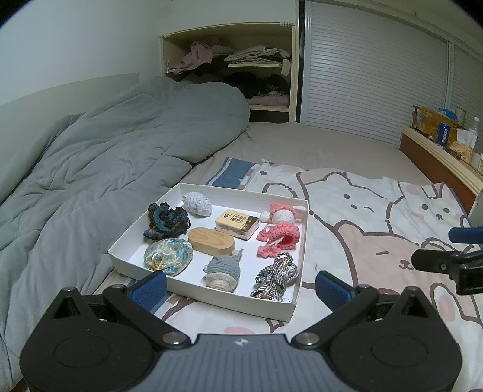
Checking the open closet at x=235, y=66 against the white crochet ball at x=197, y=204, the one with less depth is the white crochet ball.
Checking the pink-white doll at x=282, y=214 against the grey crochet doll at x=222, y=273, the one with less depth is the grey crochet doll.
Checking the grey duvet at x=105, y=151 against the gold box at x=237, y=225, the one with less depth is the gold box.
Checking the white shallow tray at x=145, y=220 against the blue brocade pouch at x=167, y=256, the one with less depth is the blue brocade pouch.
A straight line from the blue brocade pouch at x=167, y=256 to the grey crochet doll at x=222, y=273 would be 10.7 cm long.
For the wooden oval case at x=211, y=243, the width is 4.8 cm.
